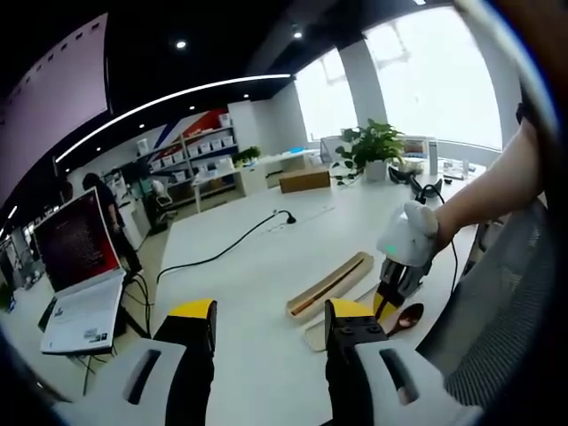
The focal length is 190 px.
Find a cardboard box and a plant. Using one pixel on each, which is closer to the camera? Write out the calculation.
Cardboard box: at (295, 181), depth: about 110.0 cm
Plant: at (374, 142), depth: about 92.4 cm
Comparison: 92.4 < 110.0
Closer to the camera: plant
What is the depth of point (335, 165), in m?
1.128
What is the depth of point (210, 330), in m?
0.081
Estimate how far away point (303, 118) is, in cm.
453.6
